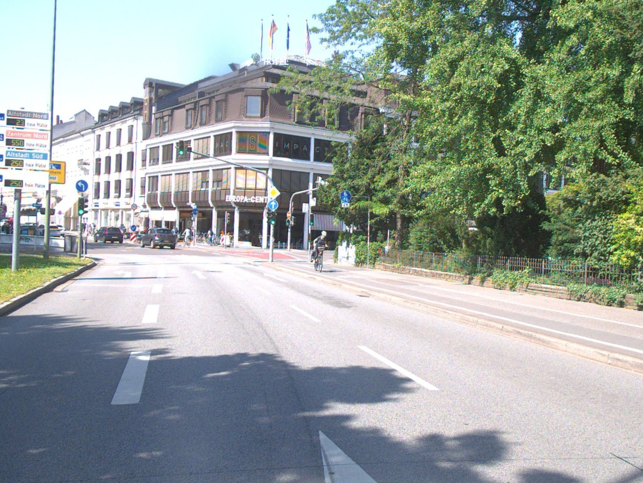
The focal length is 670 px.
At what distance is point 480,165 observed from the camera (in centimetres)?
2075

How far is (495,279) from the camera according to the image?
2172cm

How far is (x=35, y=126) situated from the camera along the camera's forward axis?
20921 mm

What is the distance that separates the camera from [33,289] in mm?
16280

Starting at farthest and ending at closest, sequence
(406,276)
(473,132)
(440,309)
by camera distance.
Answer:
1. (406,276)
2. (473,132)
3. (440,309)

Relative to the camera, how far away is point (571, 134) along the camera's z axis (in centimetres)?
1706

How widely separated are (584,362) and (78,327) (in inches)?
316

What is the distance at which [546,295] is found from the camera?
18.8m

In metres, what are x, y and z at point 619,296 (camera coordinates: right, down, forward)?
(7.17, 1.27, 15.79)

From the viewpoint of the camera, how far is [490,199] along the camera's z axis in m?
20.3

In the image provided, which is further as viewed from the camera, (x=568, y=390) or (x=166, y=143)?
(x=166, y=143)

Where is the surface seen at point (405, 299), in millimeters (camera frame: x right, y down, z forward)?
(2156, 1427, 17092)

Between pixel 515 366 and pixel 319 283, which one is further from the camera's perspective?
pixel 319 283

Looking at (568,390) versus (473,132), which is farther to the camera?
(473,132)

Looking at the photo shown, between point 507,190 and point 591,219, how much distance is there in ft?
10.8

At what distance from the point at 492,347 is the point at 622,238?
797 cm

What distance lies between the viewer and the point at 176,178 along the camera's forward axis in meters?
75.8

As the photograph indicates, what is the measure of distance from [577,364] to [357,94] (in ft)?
93.3

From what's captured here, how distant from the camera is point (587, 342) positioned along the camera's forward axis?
10.2m

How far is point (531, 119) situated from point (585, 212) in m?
3.16

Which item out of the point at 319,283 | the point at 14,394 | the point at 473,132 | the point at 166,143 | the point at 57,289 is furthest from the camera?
the point at 166,143

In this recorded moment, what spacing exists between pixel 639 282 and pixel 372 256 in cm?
1927

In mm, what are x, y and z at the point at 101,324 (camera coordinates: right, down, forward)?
(-3792, 1371, 11798)
